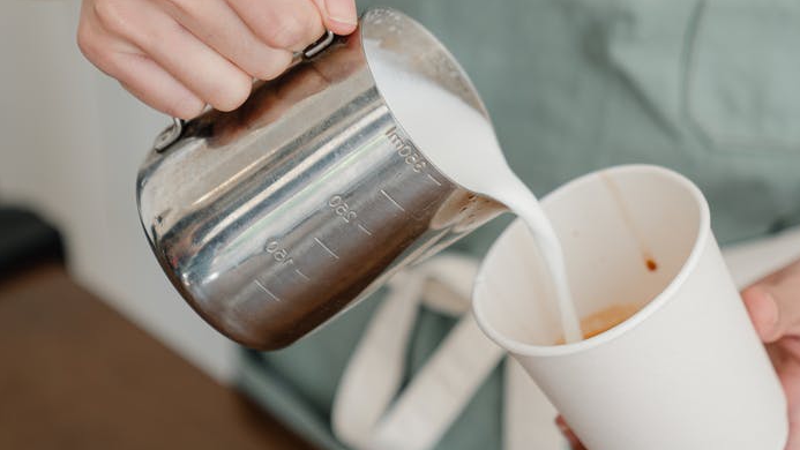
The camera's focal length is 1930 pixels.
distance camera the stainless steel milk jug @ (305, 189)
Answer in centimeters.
I'd say 58.9 cm.

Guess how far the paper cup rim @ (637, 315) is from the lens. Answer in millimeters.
Its depth is about 569 mm.

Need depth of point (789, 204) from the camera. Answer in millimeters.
I'd estimate 796 mm.

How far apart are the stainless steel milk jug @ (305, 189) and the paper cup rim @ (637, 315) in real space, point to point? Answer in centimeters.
Estimated: 10.8 cm.

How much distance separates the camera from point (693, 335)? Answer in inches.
Somewhere near 22.9 in.

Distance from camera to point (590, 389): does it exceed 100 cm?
no

